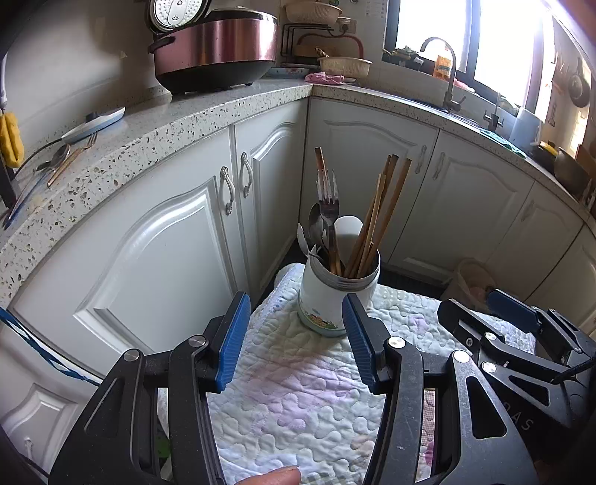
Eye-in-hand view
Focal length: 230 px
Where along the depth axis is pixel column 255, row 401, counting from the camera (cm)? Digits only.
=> 23.8
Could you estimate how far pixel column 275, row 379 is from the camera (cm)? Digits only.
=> 26.4
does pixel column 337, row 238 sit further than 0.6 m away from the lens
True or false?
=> False.
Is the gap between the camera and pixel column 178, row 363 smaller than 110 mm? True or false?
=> True.
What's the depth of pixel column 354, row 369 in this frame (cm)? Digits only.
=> 27.9
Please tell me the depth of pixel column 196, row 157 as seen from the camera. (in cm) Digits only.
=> 31.6
